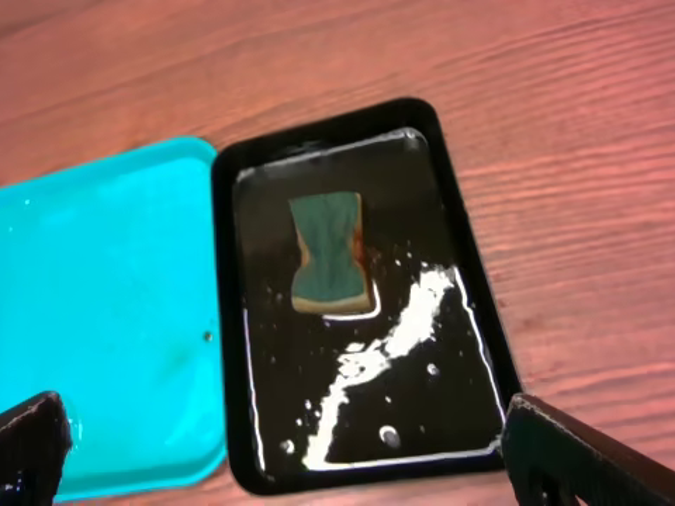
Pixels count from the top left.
For the fingers to line up with the sponge seen at (331, 252), the hand should shift 3.5 cm right.
Looking through the camera, the sponge seen at (331, 252) is about 34.5 cm away.
